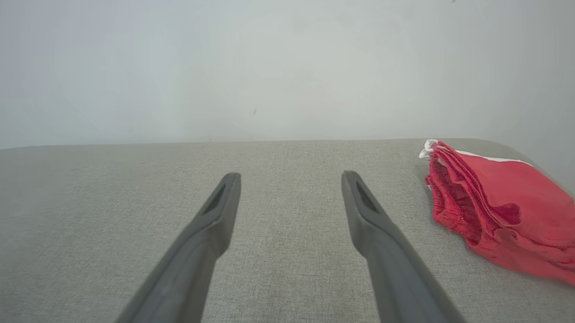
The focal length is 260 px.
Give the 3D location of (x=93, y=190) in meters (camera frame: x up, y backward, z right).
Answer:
(-0.038, -0.339, -0.257)

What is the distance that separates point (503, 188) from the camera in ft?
0.727

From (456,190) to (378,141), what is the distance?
0.194 meters

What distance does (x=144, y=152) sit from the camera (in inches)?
17.02

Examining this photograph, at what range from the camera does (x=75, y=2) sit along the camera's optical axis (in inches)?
20.10

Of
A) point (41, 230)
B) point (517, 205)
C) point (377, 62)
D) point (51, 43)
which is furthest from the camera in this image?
point (51, 43)

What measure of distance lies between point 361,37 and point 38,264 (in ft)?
1.860

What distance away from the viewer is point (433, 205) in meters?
0.257

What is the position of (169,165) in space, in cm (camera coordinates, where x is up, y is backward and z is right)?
(-0.6, -38.5, -17.5)

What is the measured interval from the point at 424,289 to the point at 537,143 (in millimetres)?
722

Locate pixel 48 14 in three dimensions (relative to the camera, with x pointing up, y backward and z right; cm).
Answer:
(30.4, -52.6, -49.2)

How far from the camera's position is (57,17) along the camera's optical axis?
1.734 feet

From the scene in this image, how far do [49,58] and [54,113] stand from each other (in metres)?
0.140

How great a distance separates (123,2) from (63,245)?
47.0 cm

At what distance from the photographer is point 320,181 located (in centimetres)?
32.4

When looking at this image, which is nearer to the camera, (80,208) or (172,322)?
(172,322)

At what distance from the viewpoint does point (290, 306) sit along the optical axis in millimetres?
195

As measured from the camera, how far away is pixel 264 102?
571 mm

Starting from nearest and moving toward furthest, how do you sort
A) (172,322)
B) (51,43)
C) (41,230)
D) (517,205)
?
(172,322)
(517,205)
(41,230)
(51,43)

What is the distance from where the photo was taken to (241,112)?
0.588 m

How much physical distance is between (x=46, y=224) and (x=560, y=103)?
896 mm

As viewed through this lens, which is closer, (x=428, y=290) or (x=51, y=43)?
(x=428, y=290)

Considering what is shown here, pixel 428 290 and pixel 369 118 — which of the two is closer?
pixel 428 290
